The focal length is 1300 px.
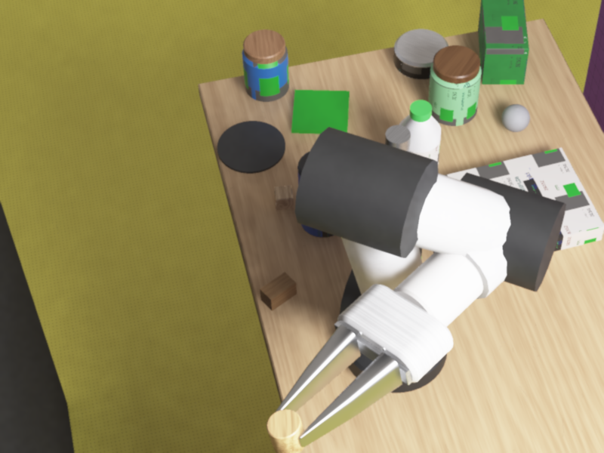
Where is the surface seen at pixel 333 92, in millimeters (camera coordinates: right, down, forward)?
(48, -206, 2005)

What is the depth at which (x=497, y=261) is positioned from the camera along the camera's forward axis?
55.09 inches

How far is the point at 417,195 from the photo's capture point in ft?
4.17

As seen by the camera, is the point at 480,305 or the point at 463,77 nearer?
the point at 480,305

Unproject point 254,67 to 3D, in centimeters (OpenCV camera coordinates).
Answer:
(-7.1, -23.7, 194.6)

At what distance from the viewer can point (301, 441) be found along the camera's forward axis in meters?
1.30

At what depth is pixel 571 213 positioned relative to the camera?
1.81 m

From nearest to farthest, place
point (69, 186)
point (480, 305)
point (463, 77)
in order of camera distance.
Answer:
point (480, 305) → point (463, 77) → point (69, 186)

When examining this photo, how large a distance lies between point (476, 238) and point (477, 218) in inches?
0.92

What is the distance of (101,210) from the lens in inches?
117.07

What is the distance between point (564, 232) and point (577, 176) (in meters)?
0.10

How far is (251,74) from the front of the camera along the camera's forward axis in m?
1.96

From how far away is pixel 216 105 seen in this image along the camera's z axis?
2006mm

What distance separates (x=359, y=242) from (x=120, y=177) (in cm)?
180.1

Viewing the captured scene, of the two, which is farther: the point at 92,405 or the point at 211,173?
the point at 211,173

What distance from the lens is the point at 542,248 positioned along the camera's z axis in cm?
138.7

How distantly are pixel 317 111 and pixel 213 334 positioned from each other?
0.90 metres
